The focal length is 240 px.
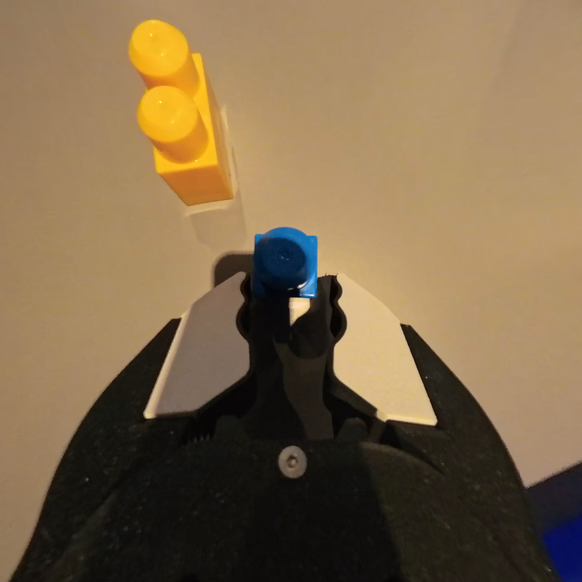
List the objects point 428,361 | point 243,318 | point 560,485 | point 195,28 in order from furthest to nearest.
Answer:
point 195,28
point 560,485
point 243,318
point 428,361

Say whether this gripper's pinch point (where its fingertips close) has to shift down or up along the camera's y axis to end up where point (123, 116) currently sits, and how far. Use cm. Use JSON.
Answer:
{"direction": "up", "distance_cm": 10.8}

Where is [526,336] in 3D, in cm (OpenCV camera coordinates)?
(15.0, 2.9, 15.5)

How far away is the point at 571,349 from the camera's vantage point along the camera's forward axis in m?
0.155

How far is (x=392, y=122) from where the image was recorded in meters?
0.169

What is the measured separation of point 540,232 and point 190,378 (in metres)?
0.224

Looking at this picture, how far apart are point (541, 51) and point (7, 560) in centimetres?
47.1

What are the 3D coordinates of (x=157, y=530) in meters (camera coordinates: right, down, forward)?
(-0.022, 0.039, 0.040)

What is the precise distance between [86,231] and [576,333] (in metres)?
0.321

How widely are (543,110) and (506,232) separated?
0.094m

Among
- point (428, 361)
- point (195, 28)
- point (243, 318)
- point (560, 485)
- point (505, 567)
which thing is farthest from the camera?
point (195, 28)

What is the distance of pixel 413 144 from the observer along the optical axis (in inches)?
6.58

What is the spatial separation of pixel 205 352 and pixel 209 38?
22.1 centimetres

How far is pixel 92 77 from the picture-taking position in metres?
0.168

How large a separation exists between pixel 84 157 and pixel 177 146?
0.335ft

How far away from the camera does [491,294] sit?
15.8cm

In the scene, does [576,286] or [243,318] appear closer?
[243,318]

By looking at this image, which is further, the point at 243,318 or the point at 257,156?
the point at 257,156

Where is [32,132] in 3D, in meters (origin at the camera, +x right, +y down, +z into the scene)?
(-0.173, -0.106, 0.163)

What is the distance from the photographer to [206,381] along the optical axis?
68 mm

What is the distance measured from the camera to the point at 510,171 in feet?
0.545

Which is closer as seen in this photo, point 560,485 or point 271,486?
point 271,486

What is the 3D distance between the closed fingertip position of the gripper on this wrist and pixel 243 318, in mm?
51

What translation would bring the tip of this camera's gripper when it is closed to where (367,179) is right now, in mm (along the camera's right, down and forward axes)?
(52, -65, 21)

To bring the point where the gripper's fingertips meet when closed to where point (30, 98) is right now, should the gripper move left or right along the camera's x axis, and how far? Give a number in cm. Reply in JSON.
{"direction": "left", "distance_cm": 17.6}

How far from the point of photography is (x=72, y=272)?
0.508 ft

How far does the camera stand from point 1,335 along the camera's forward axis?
0.150 meters
